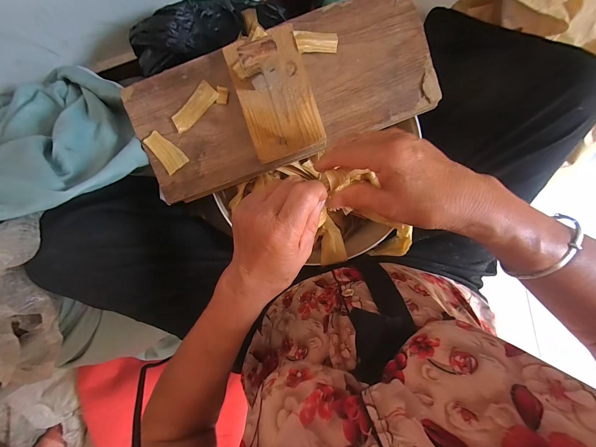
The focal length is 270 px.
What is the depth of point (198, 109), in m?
0.34
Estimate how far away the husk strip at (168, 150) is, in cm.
35.1
